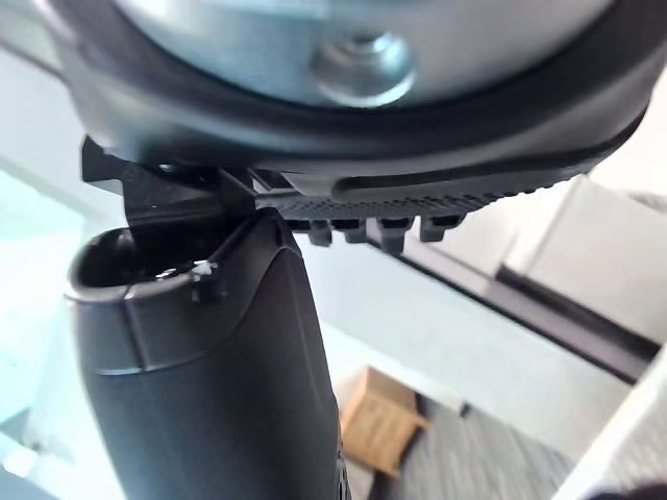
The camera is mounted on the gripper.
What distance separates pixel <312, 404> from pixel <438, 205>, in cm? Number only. 5.7
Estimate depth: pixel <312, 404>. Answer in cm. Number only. 7.5
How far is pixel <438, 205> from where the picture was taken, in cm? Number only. 7.8
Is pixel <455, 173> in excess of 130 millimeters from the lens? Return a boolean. False
